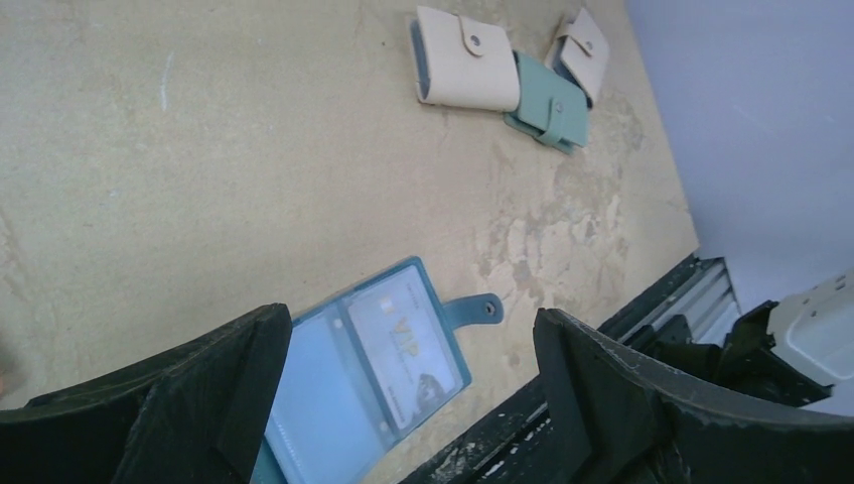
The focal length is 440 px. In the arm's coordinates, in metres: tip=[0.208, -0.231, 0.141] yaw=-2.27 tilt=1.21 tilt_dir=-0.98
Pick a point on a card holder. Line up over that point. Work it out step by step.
Card holder: pixel (466, 78)
Going straight down, the gripper lands at: (283, 337)
Offset right in the picture ≈ 0.118 m
Offset up in the picture ≈ 0.209 m
Picture right, in the arm's axes = (cos(yaw), sin(yaw)) = (cos(-2.27), sin(-2.27)) = (-0.644, -0.765)
Picture up, in the arm's axes = (-sin(yaw), cos(yaw)) = (0.765, -0.644)
Move = offset right * picture right + offset up * picture up = 0.118 * (-0.644, -0.765) + 0.209 * (0.765, -0.644) = (0.084, -0.225) m
New position = tip + move = (0.208, -0.231) + (0.084, -0.225) = (0.292, -0.456) m
Length of the move = sqrt(0.084^2 + (-0.225)^2) = 0.240 m
Lined up before moving (within 0.02 m)? 0.240 >= 0.02, so no
